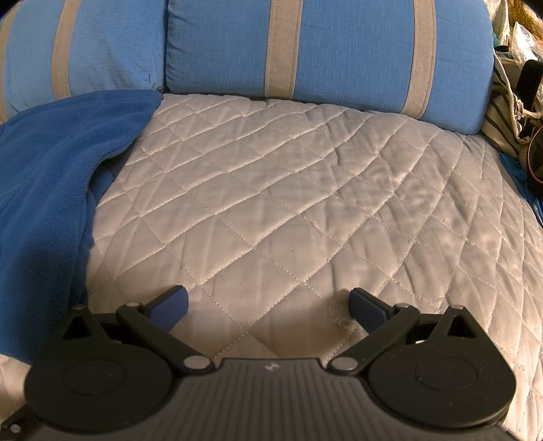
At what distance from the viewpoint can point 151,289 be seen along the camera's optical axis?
15.5 centimetres

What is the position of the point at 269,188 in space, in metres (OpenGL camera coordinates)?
(-0.004, 0.042, -0.231)

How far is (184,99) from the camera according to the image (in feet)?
1.12

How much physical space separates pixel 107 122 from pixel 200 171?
11.6 cm

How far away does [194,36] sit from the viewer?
0.28m

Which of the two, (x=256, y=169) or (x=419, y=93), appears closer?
(x=256, y=169)

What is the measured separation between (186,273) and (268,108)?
27.9 cm

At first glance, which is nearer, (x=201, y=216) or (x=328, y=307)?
(x=328, y=307)

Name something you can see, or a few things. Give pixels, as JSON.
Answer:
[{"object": "jacket", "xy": [51, 176]}]

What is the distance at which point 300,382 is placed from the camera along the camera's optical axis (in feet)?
0.17

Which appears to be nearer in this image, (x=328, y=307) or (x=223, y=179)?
(x=328, y=307)

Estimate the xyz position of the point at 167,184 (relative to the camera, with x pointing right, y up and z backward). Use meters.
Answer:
(-0.104, 0.048, -0.226)

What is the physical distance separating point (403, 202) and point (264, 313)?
17.5 cm

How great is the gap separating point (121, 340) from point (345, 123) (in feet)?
1.15

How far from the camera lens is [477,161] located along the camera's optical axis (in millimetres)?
296

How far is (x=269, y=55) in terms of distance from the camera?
304 mm

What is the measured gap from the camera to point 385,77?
31.1 cm

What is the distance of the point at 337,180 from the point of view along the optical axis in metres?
0.24
